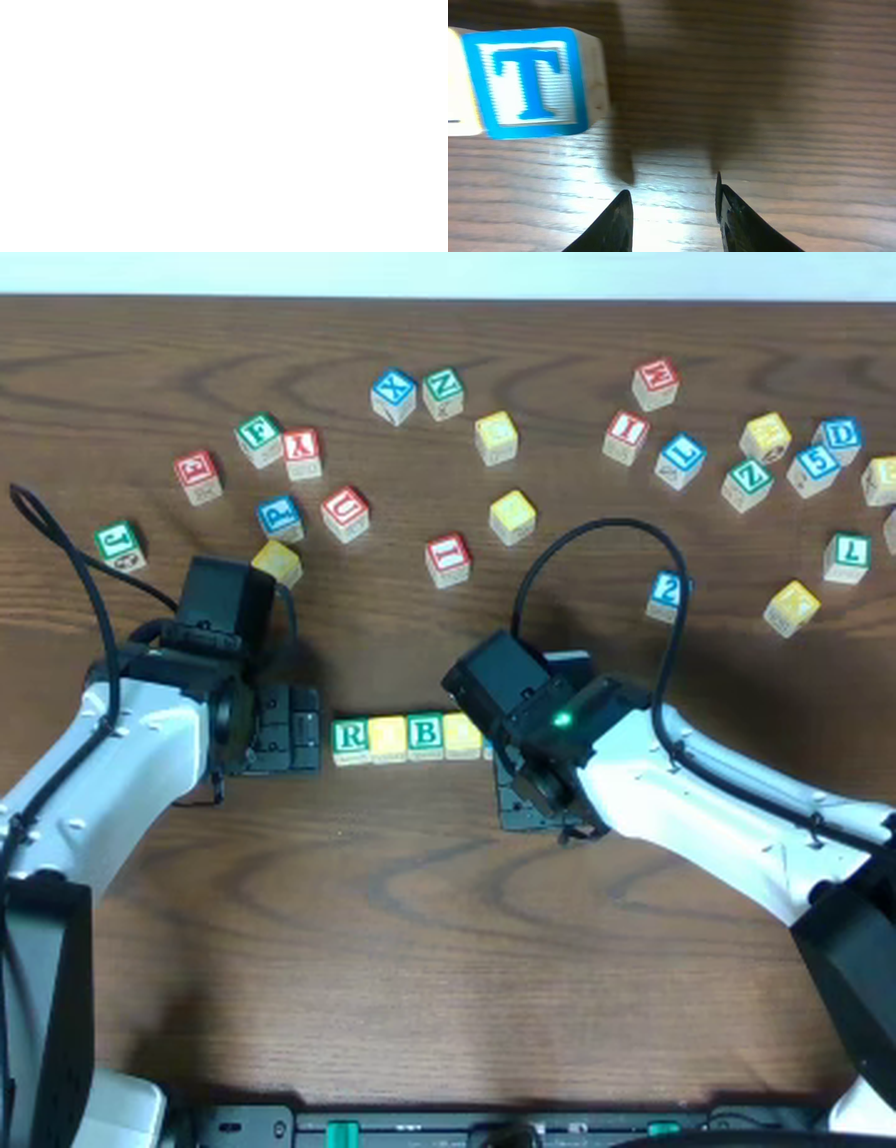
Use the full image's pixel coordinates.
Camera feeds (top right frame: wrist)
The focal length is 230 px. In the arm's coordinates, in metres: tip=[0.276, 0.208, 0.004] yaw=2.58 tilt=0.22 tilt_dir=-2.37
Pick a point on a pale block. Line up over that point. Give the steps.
Pale block: pixel (458, 80)
Spot straight below the gripper: (668, 191)
Offset right in the picture ~ -0.059 m
Offset up in the picture ~ 0.053 m
Picture right, in the arm's axes = (cos(yaw), sin(yaw)) = (cos(2.58), sin(2.58)) = (-0.846, 0.533)
Picture up, in the arm's axes = (-sin(yaw), cos(yaw)) = (-0.533, -0.846)
Move = offset right * picture right + offset up * picture up = -0.059 * (-0.846, 0.533) + 0.053 * (-0.533, -0.846) = (0.022, -0.076) m
Goal = tip + move = (0.276, 0.208) + (0.022, -0.076) = (0.298, 0.132) m
Length of the move = sqrt(0.022**2 + (-0.076)**2) = 0.079 m
Already lined up (within 0.02 m)? 0.079 >= 0.02, so no
